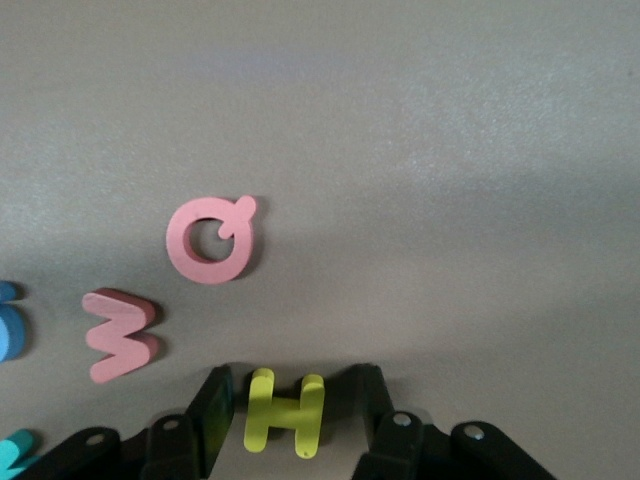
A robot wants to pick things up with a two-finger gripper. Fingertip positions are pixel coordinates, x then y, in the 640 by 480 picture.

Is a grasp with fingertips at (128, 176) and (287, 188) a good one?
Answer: No

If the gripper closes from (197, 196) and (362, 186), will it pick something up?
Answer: No

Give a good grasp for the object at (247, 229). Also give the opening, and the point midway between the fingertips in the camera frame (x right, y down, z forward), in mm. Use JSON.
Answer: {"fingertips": [[195, 171], [239, 306]], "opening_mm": 55, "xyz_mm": [-40, -1, 150]}

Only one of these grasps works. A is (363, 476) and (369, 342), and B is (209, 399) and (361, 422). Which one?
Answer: B

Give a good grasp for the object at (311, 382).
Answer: [[222, 400], [348, 417]]

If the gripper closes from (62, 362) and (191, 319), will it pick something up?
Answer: Yes

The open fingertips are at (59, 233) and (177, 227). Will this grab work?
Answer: No

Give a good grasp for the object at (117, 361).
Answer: [[68, 333], [184, 330]]

